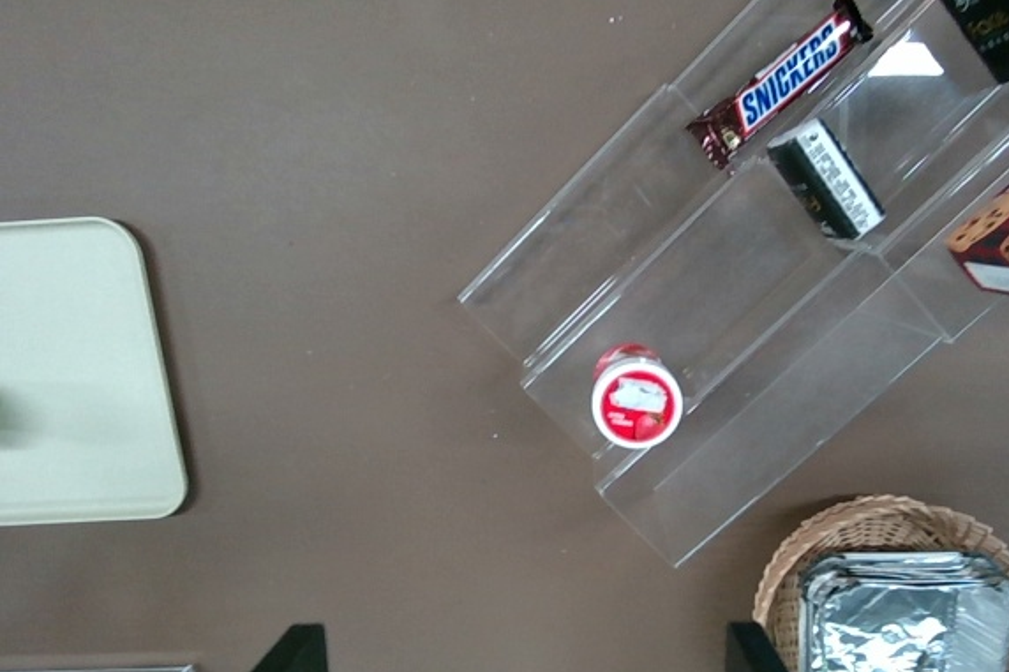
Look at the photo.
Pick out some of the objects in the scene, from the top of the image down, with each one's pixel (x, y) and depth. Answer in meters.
1. chocolate bar: [810, 159], 0.402 m
2. white red-labeled jar: [637, 403], 0.409 m
3. white tray: [89, 433], 0.603 m

